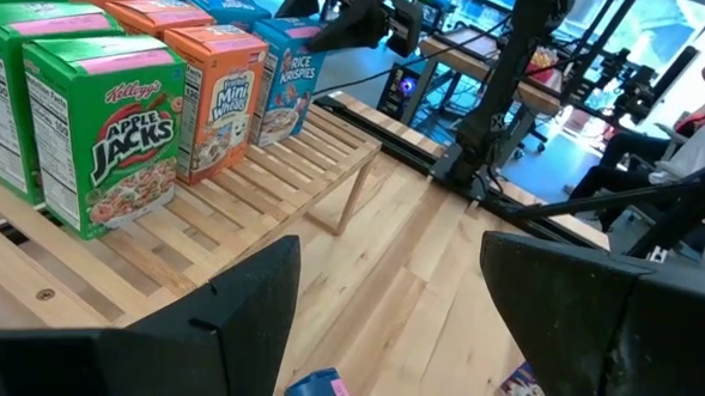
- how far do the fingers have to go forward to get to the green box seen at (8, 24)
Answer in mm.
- About 127mm, forward only.
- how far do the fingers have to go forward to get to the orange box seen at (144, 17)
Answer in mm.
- About 205mm, forward only.
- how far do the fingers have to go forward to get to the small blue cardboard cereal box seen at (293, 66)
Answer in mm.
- About 298mm, forward only.
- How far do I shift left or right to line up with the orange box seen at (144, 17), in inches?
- Probably 6.4in left.
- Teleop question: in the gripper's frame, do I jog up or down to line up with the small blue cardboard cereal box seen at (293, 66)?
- It's up.
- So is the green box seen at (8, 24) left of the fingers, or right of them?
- My answer: left.
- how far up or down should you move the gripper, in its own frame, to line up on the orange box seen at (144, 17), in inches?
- Move 2.9in up.
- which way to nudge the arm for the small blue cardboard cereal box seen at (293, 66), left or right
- Left!
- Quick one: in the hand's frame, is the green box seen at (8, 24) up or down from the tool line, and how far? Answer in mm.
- It's 66mm up in the gripper's frame.
